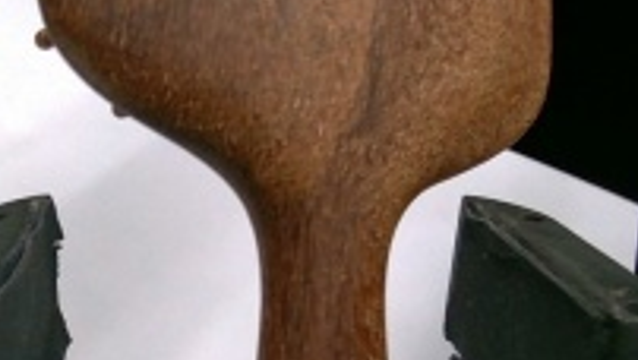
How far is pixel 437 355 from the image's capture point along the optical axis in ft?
1.087

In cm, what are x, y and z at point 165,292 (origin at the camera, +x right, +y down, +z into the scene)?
(-7.1, 5.2, 30.9)

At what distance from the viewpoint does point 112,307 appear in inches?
11.42

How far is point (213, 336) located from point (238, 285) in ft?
0.122

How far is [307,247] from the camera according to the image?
8.9 centimetres

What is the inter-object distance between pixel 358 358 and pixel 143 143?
33.5 centimetres

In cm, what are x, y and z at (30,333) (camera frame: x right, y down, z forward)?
(-3.8, 2.0, 8.5)

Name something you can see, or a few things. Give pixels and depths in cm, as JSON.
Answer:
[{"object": "brush", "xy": [298, 58], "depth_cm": 9.2}]

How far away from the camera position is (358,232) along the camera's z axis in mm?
90

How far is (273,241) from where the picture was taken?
0.297 feet

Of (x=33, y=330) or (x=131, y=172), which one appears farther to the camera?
(x=131, y=172)

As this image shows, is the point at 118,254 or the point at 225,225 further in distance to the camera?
the point at 225,225

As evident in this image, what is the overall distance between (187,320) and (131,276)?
1.41 inches

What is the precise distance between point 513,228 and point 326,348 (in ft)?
0.104

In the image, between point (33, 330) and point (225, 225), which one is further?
point (225, 225)

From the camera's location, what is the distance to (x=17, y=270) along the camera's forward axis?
0.267ft

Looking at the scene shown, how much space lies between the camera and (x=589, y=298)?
0.082 metres

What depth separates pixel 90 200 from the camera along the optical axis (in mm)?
345
